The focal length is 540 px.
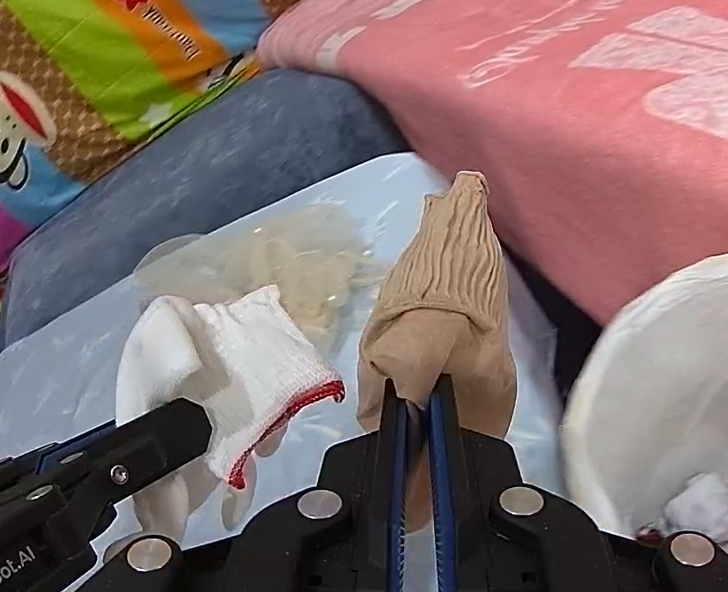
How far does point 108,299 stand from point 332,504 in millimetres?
625

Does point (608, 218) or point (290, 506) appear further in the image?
point (608, 218)

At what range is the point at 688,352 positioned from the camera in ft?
1.026

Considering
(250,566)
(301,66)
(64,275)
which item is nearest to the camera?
(250,566)

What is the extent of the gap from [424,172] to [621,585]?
0.492 meters

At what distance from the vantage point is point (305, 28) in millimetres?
943

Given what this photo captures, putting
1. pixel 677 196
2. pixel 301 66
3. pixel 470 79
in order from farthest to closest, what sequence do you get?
pixel 301 66, pixel 470 79, pixel 677 196

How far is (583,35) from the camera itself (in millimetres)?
495

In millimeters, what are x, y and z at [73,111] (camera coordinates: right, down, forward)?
(-577, -347, 915)

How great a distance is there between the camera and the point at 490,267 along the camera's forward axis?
13.5 cm

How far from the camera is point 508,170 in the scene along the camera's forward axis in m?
0.534

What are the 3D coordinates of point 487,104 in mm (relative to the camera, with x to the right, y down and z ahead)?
(118, -187, 500)

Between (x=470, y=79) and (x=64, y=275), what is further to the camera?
(x=64, y=275)

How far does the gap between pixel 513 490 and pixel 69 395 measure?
556 millimetres

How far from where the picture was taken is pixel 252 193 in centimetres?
78.6

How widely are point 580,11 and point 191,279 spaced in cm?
52.2

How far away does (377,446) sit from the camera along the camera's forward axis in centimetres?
9.6

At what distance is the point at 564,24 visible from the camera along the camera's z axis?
538mm

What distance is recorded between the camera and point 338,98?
811 millimetres

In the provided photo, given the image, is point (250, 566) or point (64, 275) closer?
point (250, 566)

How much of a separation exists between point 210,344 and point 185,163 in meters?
0.801

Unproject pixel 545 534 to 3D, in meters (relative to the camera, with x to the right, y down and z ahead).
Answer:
(0.026, 0.036, 0.072)

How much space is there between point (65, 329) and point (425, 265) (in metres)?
0.632
